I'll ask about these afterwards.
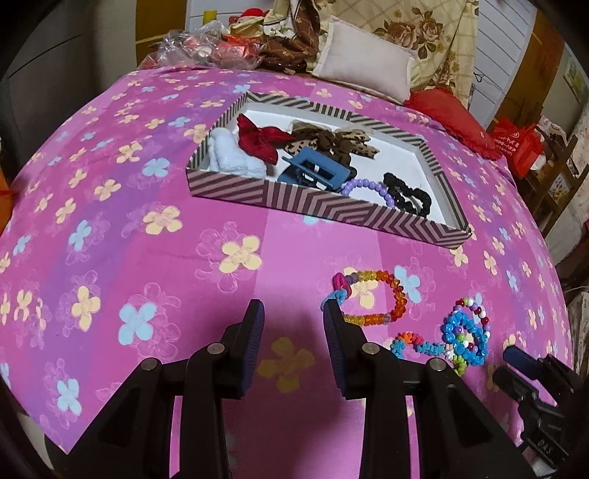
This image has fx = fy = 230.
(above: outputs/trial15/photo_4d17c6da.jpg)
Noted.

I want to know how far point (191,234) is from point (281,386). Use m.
The Euclidean distance from point (191,234) to point (281,386) measures 0.150 m.
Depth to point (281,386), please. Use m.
Along the camera's viewing axis, point (281,386) is 0.139 m out.
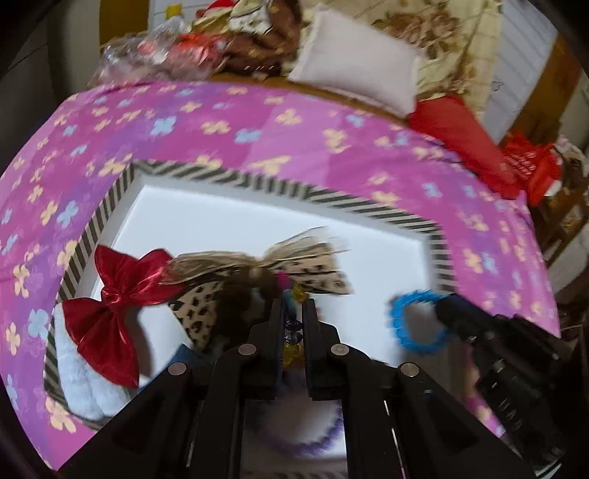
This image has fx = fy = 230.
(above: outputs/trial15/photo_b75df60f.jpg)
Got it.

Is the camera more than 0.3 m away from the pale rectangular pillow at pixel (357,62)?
yep
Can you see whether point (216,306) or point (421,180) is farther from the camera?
Between point (216,306) and point (421,180), the greater distance from the camera belongs to point (421,180).
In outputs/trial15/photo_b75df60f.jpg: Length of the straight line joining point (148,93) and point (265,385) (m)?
The segment joining point (148,93) and point (265,385) has a length of 0.565 m.
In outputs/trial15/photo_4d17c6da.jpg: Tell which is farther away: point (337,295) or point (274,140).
Given point (337,295) and point (274,140), the farther one from the lens is point (274,140).
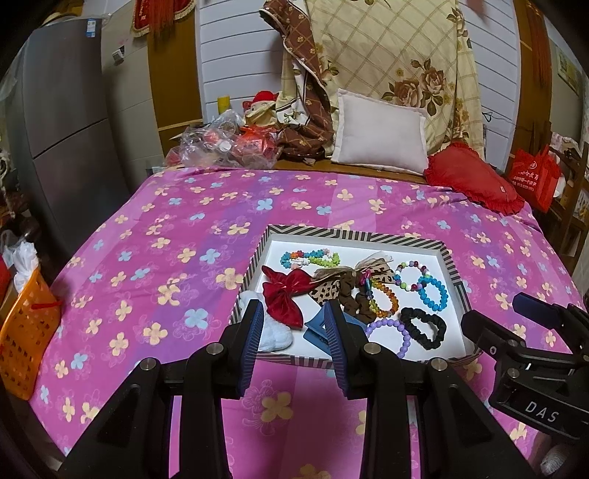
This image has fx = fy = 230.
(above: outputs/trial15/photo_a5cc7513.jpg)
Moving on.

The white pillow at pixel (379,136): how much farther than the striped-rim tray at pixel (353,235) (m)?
The distance from the camera to the white pillow at pixel (379,136) exceeds that to the striped-rim tray at pixel (353,235) by 0.393 m.
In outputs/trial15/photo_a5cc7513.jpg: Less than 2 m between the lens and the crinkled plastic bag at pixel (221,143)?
yep
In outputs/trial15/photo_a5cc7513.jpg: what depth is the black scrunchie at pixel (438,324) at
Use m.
Along the camera's viewing axis, the black scrunchie at pixel (438,324) is 0.250 m out.
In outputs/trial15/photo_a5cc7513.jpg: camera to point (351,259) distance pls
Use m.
Judging by eye, point (351,259) is 0.378 m from the camera.
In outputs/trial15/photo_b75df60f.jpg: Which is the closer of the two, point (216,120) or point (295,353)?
Comparing point (216,120) and point (295,353), the smaller distance from the camera belongs to point (295,353).
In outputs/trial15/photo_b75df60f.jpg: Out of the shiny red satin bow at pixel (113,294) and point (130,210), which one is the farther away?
Between the shiny red satin bow at pixel (113,294) and point (130,210), the greater distance from the camera belongs to point (130,210).
